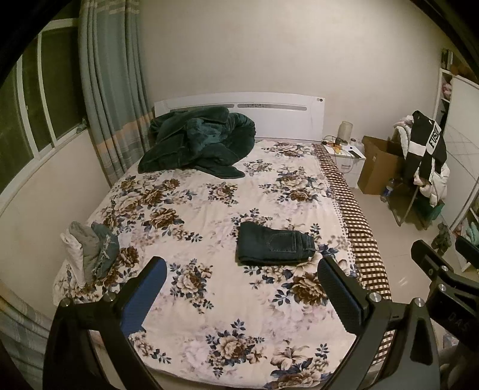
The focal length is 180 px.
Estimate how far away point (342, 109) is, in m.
1.588
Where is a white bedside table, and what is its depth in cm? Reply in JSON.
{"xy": [347, 156], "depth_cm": 156.5}
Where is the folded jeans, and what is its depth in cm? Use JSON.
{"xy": [273, 244], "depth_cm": 77.1}
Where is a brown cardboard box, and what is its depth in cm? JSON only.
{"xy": [377, 165], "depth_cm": 152.3}
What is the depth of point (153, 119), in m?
1.736
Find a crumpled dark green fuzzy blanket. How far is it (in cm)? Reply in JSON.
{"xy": [197, 141], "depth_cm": 122.4}
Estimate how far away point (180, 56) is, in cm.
137.7
